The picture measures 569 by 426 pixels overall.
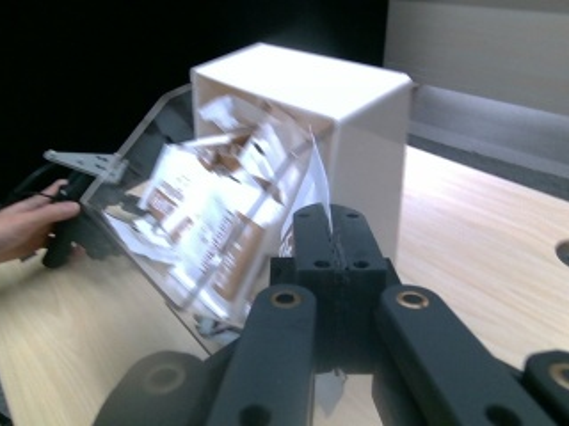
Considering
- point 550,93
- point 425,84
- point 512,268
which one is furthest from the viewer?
point 425,84

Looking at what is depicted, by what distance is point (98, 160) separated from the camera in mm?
456

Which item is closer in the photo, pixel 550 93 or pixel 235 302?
pixel 235 302

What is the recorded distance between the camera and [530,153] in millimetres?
1643

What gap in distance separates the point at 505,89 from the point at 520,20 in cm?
27.0

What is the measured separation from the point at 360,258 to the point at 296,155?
0.147m

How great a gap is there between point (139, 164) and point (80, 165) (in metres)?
0.194

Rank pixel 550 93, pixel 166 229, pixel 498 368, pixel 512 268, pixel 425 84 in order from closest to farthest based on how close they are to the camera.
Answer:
pixel 498 368 → pixel 166 229 → pixel 512 268 → pixel 550 93 → pixel 425 84

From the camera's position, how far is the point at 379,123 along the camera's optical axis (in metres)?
0.217

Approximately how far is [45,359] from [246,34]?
909 millimetres

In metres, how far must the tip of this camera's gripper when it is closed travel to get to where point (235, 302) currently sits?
0.105

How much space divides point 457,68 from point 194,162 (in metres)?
1.748

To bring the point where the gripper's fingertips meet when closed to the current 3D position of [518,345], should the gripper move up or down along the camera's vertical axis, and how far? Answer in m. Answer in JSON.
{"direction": "down", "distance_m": 0.111}

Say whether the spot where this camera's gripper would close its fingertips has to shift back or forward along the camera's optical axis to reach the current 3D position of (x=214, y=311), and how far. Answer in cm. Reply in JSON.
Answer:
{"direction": "forward", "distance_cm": 9.0}

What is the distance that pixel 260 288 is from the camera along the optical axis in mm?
211

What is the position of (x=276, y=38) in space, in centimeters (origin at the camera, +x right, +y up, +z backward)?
(-2.3, 50.3, -110.5)

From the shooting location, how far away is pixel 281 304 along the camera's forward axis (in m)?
0.070

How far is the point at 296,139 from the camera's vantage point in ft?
0.773

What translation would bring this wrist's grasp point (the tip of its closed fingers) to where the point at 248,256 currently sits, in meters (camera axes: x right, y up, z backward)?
(-0.029, -0.014, -0.088)

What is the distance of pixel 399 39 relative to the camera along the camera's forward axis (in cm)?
181.0

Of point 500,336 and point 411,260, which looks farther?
point 411,260

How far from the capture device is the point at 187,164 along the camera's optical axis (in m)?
0.263

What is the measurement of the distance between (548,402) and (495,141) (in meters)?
1.951

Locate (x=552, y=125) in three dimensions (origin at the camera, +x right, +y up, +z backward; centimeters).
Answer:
(107.4, 35.3, -152.1)

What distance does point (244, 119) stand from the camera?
266mm

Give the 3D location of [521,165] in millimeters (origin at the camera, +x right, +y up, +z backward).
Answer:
(1053, 209, -1686)

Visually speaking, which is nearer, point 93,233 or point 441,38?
point 93,233
